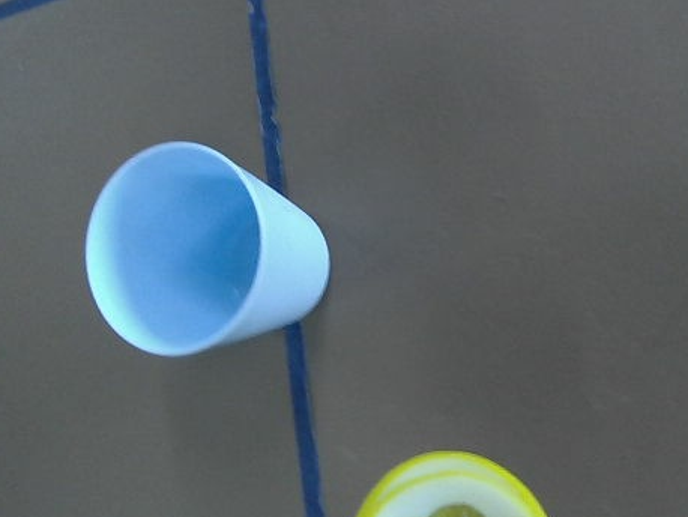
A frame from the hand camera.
Input: Figure out whether the surface at column 634, row 107 or the surface at column 275, row 465 is nearer the camera.
Output: the surface at column 634, row 107
